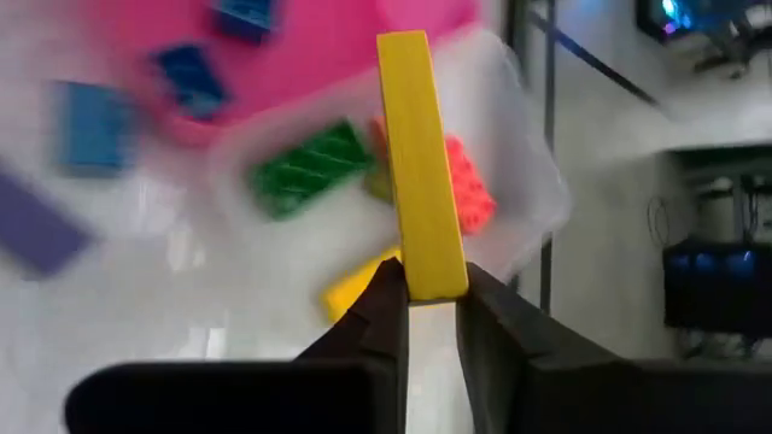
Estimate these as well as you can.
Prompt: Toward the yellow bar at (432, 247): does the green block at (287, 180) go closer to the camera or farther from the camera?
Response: Closer

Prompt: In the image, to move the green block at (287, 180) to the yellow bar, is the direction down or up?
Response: Down

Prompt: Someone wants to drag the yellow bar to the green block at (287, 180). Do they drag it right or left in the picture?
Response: Left

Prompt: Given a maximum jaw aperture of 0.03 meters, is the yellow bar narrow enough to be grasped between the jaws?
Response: Yes

